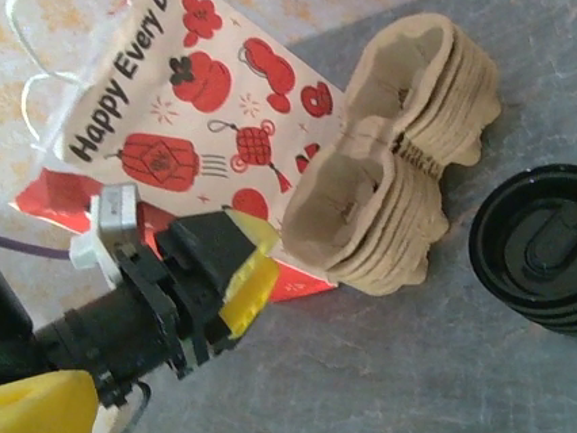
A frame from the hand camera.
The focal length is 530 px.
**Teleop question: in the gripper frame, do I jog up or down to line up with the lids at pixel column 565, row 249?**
Down.

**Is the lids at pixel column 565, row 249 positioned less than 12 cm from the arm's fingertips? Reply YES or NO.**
NO.

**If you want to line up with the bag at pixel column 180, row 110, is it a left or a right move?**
Left.

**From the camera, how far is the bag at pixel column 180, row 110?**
43 cm.

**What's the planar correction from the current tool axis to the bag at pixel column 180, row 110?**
Left: 15 cm, down: 5 cm.

